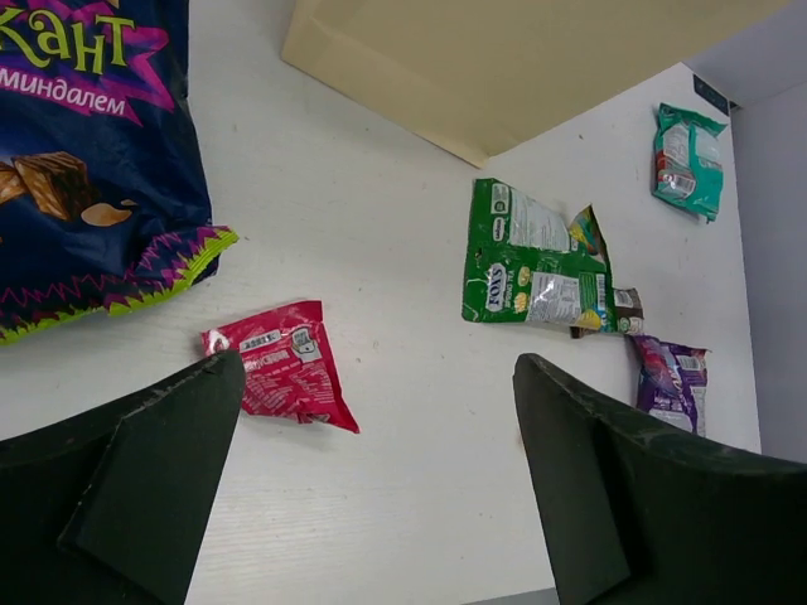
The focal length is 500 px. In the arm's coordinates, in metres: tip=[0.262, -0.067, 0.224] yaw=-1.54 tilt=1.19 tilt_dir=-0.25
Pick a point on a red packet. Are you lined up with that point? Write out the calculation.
Red packet: at (284, 374)
Going straight down, the gripper lands at: (207, 391)
Gap right in the picture ≈ 0.045 m
Gap up in the picture ≈ 0.013 m
Picture right, in the arm's axes = (cos(yaw), sin(yaw)) = (cos(-1.54), sin(-1.54)) = (0.031, -1.000)
Picture up, in the arm's axes = (-sin(yaw), cos(yaw)) = (1.000, 0.031)
Move = gap right · picture right + gap up · picture up = 0.045 · (0.031, -1.000) + 0.013 · (1.000, 0.031) = (0.014, -0.045) m
New position = tip + move = (0.262, -0.067) + (0.014, -0.045) = (0.276, -0.112) m
Distance to move = √(0.014² + (-0.045)²) = 0.047 m
Lined up (within 0.02 m)? 0.047 ≥ 0.02, so no
